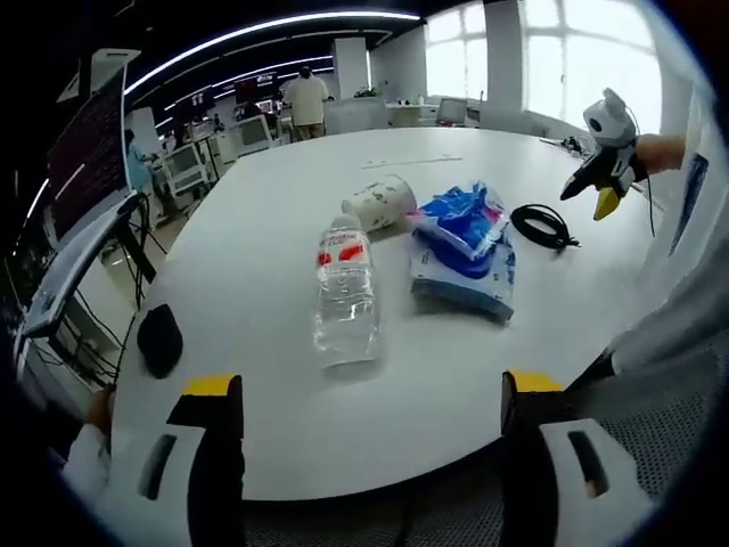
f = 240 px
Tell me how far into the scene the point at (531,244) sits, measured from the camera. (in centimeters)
29.2 cm
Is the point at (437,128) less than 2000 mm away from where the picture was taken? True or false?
true
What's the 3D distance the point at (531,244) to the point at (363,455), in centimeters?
33.0 cm
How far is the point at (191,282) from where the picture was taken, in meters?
0.280 m
